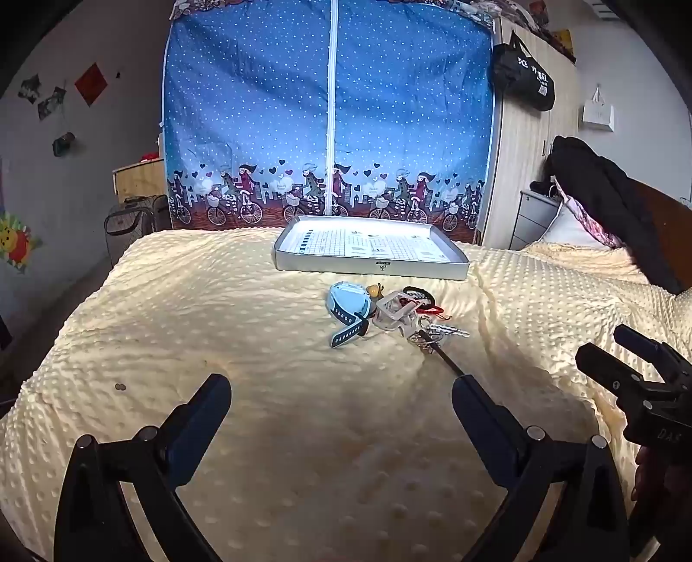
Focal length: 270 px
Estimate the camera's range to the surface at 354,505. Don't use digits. one hundred twenty-three millimetres
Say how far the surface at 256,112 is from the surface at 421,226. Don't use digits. eight hundred seventeen millimetres
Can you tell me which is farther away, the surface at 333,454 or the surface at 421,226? the surface at 421,226
